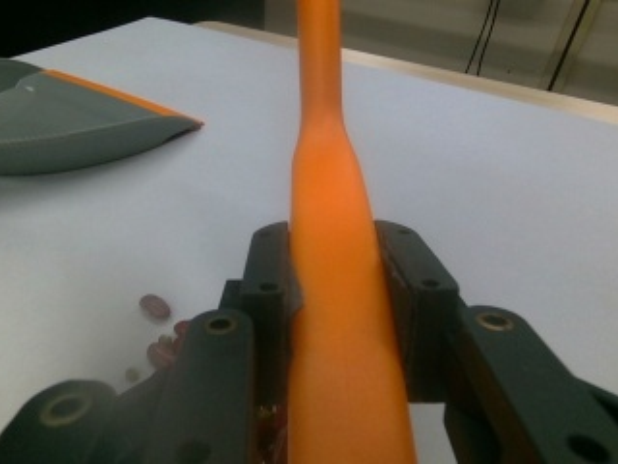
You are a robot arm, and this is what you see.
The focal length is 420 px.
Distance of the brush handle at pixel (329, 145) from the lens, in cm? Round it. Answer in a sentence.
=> The scene depth at the brush handle at pixel (329, 145) is 11 cm.
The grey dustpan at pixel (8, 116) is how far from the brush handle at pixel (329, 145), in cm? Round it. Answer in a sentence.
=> Going straight from the brush handle at pixel (329, 145) to the grey dustpan at pixel (8, 116) covers 30 cm.
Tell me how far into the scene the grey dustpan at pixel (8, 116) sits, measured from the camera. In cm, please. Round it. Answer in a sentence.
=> The depth of the grey dustpan at pixel (8, 116) is 29 cm.
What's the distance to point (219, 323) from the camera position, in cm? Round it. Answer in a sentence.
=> By my estimate, point (219, 323) is 7 cm from the camera.
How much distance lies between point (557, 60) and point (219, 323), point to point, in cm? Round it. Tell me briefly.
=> From point (557, 60) to point (219, 323) it is 147 cm.
